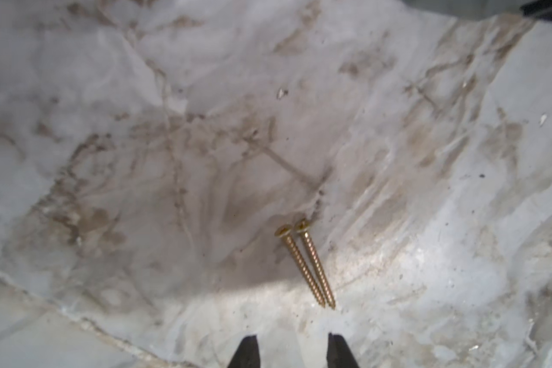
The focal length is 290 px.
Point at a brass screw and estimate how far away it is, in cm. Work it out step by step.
Location: (302, 225)
Edge pixels: (300, 220), (328, 304)
Apparent size = sqrt((328 - 300)^2 + (304 - 220)^2) = 89 px
Physical size: about 3.7 cm
Distance from the camera = focal length * physical size / apparent size = 290 * 3.7 / 89 = 12.1 cm
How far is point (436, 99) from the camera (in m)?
0.110
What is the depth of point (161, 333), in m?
0.123
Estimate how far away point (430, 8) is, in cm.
9.8
